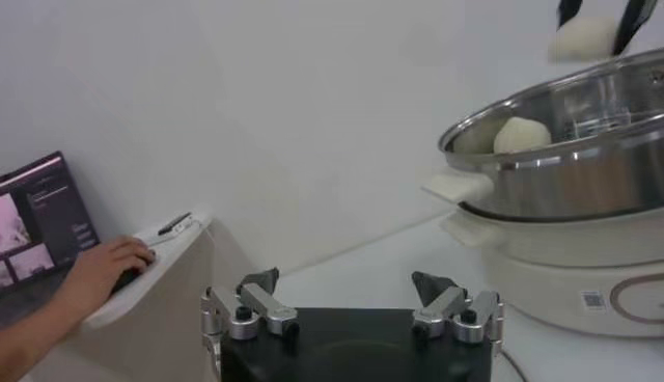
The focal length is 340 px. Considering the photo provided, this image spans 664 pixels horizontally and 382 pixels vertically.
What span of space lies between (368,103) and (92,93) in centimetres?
56.4

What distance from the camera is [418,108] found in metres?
0.685

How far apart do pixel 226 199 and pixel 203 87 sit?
23.7 centimetres

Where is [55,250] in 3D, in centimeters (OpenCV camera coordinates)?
(-61.0, 12.8, 74.0)

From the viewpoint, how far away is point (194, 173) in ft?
2.407

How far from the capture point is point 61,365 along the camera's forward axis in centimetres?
87.6

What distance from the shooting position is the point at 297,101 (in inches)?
27.06

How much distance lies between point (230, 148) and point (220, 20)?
0.810ft

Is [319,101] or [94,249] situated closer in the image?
[94,249]

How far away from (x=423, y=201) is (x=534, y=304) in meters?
0.369

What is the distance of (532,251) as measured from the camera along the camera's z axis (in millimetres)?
354

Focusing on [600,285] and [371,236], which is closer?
[600,285]

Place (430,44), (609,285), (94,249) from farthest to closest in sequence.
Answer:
(430,44) > (94,249) > (609,285)

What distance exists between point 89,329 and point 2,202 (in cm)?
51.5

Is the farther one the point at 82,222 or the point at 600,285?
the point at 82,222

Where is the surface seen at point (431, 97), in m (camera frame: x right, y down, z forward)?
(0.194, -0.189, 0.677)

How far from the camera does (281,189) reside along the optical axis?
74.0 cm

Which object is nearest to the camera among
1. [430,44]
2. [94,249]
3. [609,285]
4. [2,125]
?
[609,285]

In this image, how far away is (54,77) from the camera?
0.683 metres

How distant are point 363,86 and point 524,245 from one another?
0.438m

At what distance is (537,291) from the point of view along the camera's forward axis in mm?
375

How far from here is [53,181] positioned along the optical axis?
0.714 m

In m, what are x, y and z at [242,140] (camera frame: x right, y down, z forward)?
(-0.191, -0.108, 0.712)
